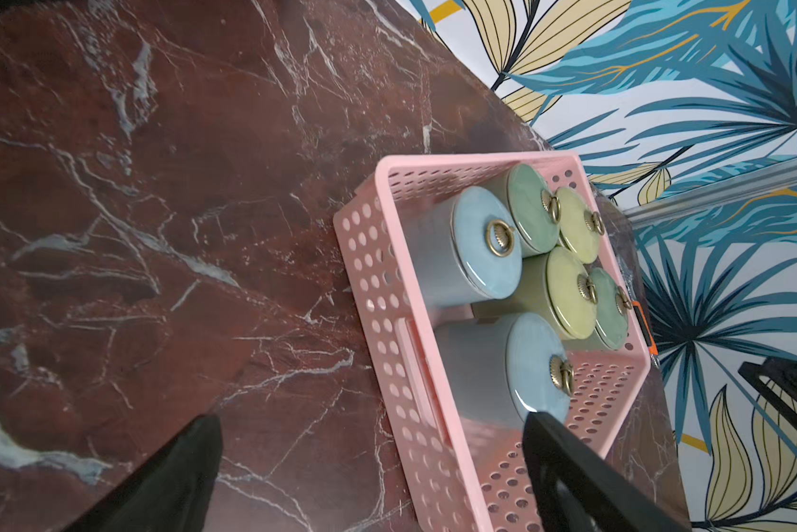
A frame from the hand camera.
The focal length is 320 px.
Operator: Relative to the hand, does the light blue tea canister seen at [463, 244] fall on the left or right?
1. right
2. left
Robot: 1
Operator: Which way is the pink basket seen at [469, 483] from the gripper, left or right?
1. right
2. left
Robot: 1
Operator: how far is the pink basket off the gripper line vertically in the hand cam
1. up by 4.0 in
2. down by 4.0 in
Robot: 2
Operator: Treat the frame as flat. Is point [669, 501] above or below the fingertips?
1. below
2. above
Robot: 1
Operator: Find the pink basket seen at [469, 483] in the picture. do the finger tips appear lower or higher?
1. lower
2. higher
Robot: 2
